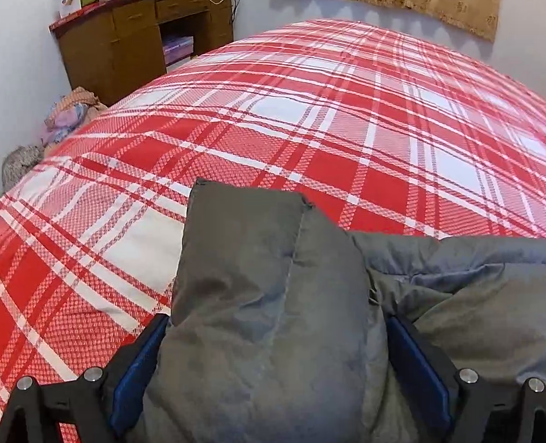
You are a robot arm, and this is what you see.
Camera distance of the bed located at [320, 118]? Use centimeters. 22.6 centimeters from the camera.
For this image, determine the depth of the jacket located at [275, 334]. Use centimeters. I'd estimate 8.2 centimeters.
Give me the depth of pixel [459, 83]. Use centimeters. Maybe 36.4 centimeters.
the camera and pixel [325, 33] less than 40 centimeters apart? no
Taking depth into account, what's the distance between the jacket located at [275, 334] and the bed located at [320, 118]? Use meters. Somewhere around 0.196 meters.
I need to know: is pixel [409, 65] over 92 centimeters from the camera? no
